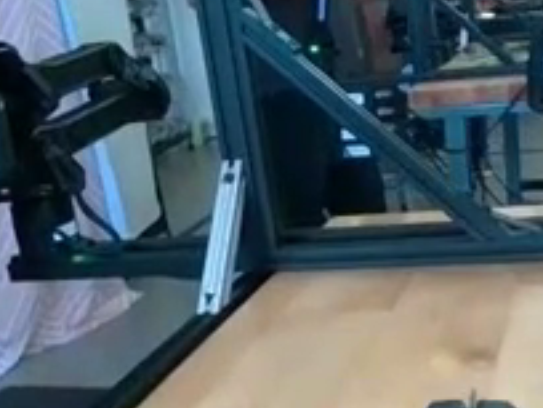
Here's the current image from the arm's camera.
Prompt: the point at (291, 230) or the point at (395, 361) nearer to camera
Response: The nearer one is the point at (395, 361).

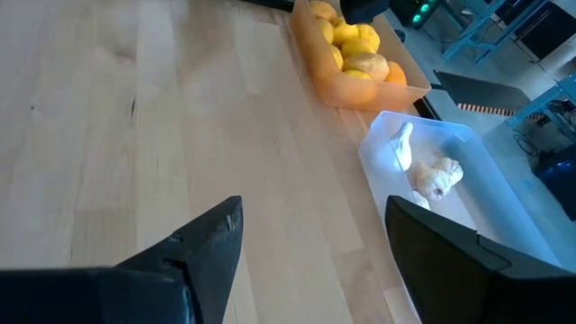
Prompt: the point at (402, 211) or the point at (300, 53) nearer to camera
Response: The nearer one is the point at (402, 211).

